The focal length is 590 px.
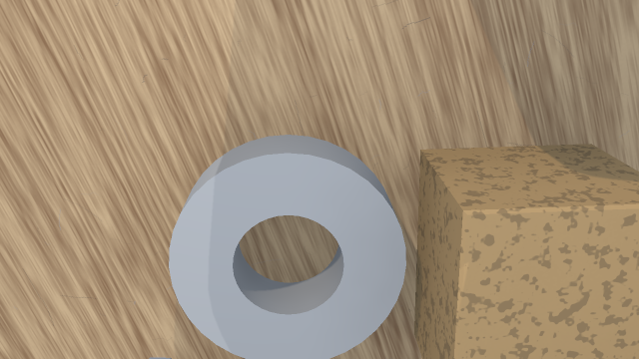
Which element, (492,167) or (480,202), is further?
(492,167)

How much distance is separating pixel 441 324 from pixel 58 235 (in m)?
0.119

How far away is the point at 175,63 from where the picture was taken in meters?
0.169

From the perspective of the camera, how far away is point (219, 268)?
0.558 feet

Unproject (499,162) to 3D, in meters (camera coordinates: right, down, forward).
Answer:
(0.051, -0.005, 0.166)

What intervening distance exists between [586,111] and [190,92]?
0.118m

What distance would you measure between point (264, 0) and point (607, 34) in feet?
0.325

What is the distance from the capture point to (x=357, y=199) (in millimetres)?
165

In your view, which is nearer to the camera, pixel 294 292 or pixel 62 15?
pixel 62 15

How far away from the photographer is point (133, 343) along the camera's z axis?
0.199 meters

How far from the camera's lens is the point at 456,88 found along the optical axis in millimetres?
175

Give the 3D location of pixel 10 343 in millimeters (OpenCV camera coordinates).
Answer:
(-103, 55, 198)

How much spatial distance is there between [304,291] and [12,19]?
115 mm

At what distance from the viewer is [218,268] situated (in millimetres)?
170

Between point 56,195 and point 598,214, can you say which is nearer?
point 598,214

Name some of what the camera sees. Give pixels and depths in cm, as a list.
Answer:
- box (527, 254): 13.8 cm

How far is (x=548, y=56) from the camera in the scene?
17.3cm

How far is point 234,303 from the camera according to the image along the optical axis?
0.174 metres
